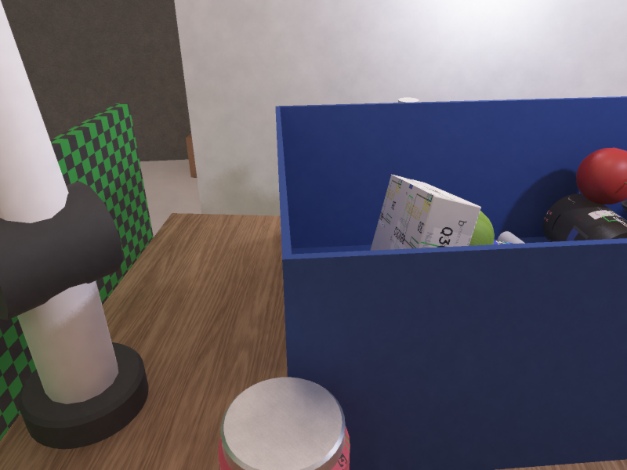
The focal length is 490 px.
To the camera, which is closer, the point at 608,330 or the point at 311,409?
the point at 311,409

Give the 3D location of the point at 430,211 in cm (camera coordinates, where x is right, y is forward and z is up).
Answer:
(8.9, 37.3, 1.8)

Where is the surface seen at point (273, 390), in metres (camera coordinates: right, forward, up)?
(-0.026, 0.318, -0.101)

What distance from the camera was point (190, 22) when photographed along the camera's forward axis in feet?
2.985

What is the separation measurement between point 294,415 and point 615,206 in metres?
0.689

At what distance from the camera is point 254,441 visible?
284 millimetres

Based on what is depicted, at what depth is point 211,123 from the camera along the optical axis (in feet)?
3.273

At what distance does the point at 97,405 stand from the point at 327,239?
1.333ft

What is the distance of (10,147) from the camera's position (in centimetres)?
35.3

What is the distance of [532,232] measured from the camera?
77.7 centimetres

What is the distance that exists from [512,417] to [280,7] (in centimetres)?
77.6

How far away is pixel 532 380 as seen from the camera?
1.227 feet

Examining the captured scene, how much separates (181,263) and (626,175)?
61.7 cm

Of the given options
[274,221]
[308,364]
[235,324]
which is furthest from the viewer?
[274,221]

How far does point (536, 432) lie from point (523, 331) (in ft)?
0.365

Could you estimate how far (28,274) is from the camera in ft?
1.187

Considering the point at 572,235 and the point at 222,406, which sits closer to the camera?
the point at 222,406

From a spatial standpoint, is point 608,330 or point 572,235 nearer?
point 608,330

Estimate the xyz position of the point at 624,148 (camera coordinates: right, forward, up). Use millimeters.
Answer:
(456, 721, 127)

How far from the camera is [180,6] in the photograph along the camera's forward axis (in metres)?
0.898

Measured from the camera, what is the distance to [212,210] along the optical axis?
3.580 feet

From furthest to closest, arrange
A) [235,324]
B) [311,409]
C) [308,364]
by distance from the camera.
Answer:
1. [235,324]
2. [308,364]
3. [311,409]

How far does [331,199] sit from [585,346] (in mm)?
422
